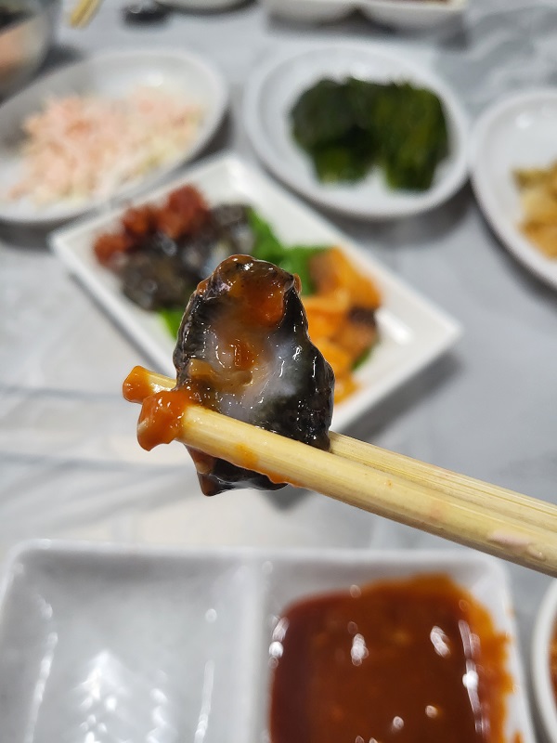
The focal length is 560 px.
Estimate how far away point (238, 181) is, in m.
0.239
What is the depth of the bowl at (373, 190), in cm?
32.3
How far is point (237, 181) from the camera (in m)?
0.239
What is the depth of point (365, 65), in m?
0.311
